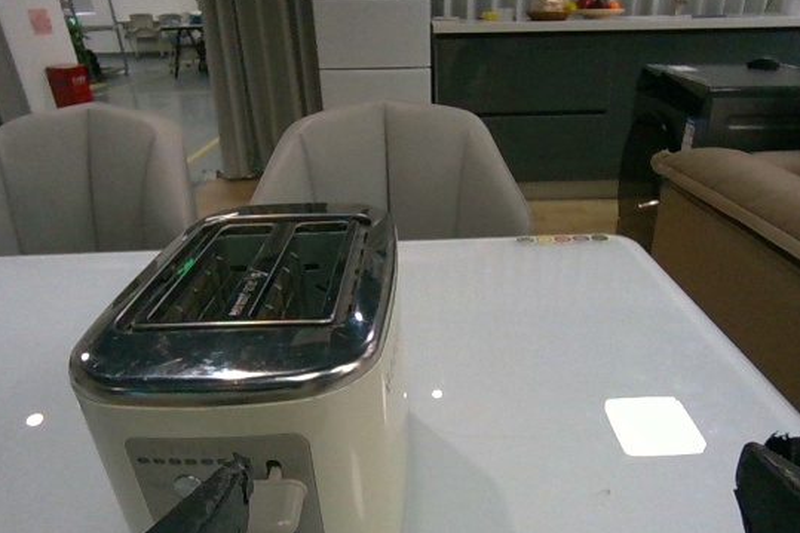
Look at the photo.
Tell me the sideways distance I'd have to cover to line up with the toaster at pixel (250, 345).
[a] left: 9 centimetres
[b] right: 9 centimetres
Answer: a
I'd like the distance from the camera to the toaster.
[a] 13 centimetres
[b] 107 centimetres
[c] 54 centimetres
[d] 27 centimetres
Answer: d
